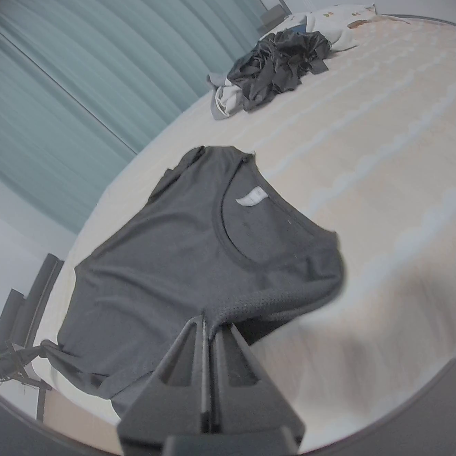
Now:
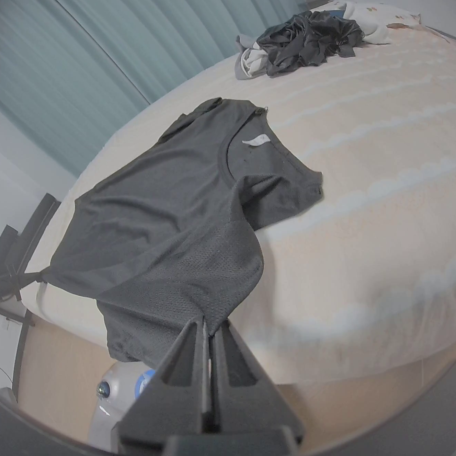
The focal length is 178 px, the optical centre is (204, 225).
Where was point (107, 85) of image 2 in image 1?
[93, 141]
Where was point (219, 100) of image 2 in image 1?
[202, 148]
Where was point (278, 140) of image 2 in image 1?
[277, 194]
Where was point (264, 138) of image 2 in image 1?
[260, 192]
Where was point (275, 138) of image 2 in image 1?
[272, 192]
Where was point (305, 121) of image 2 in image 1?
[300, 163]
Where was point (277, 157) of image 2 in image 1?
[281, 217]
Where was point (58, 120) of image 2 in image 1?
[50, 180]
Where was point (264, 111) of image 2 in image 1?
[252, 156]
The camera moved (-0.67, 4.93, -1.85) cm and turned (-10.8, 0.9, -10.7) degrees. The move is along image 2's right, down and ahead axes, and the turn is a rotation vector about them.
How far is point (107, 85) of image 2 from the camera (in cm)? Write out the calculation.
Same point in image 1: (93, 141)
Lens distortion: too large to triangulate
Depth by eye ≈ 126.8 cm
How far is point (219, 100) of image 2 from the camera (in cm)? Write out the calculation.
Same point in image 1: (202, 148)
Lens distortion: too large to triangulate
Depth by eye ≈ 33.3 cm
